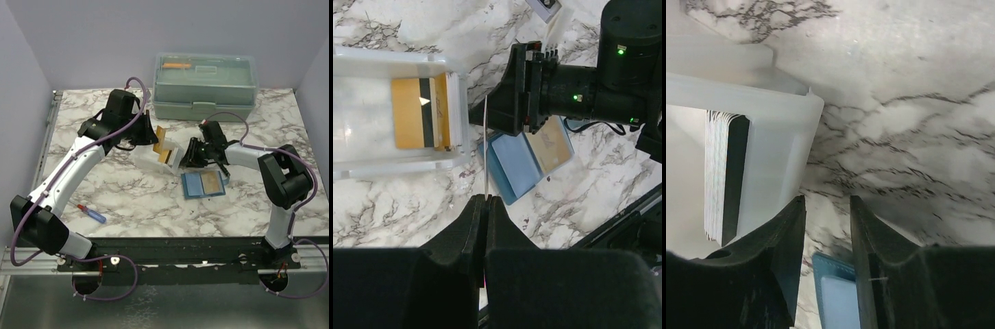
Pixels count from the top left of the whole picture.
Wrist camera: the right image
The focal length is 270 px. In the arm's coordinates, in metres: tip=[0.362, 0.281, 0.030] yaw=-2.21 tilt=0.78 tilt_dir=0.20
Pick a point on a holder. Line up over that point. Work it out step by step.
Holder: pixel (835, 298)
Spot straight below the gripper: (841, 192)
Offset right in the image ≈ 0.011 m (measured parallel to the ground, though from here the point appears left of the landing spot)
Offset up in the image ≈ -0.059 m
Image right, in the arm's axes = (cos(yaw), sin(yaw)) = (cos(-2.21), sin(-2.21)) = (-0.597, -0.803)
Image up, in the arm's axes = (-sin(yaw), cos(yaw)) = (0.803, -0.597)
Move = offset right × image right + offset up × image up = 0.011 × (-0.597, -0.803) + (-0.059) × (0.803, -0.597) = (-0.054, 0.026) m
Target = tip + move = (0.362, 0.281) + (-0.054, 0.026) = (0.308, 0.307) m
Distance to move = √((-0.054)² + 0.026²) = 0.060 m
Lined up before moving (within 0.02 m)? 0.060 ≥ 0.02, so no
